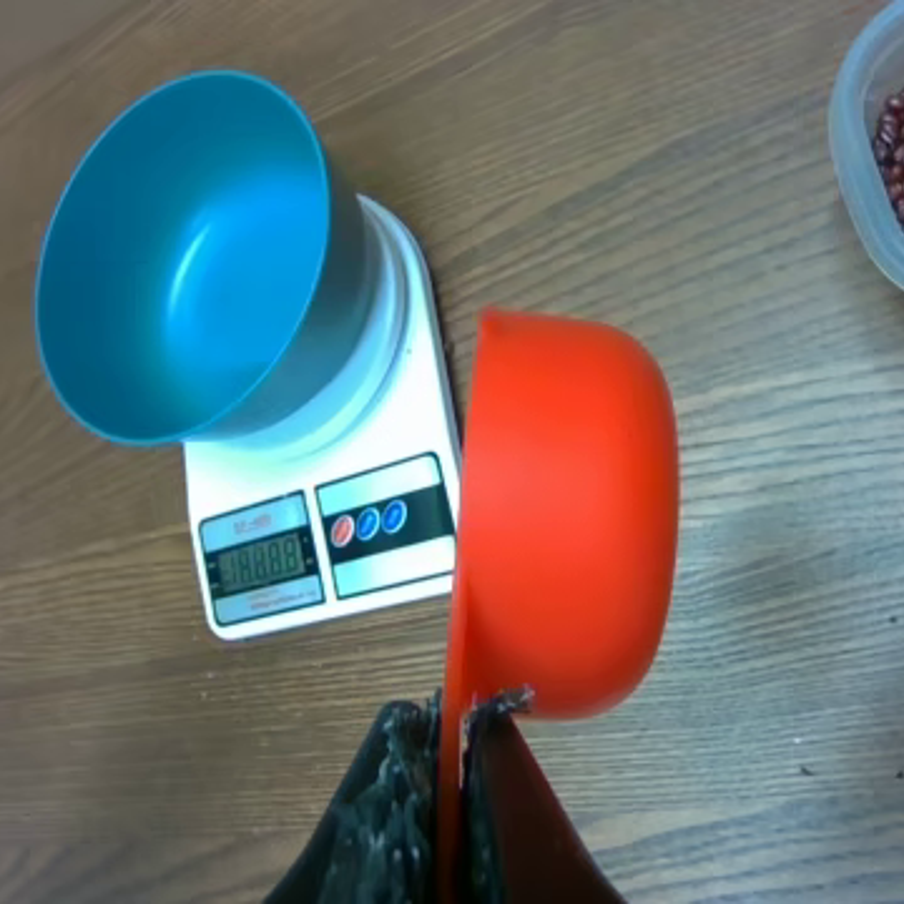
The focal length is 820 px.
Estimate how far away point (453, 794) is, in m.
0.07
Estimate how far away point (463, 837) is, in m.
0.07
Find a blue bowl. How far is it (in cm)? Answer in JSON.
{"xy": [202, 272], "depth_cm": 42.0}
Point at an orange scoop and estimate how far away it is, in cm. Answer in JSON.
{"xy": [568, 463], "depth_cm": 10.1}
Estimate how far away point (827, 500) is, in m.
0.32
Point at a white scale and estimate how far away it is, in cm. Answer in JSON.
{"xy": [325, 493], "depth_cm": 38.9}
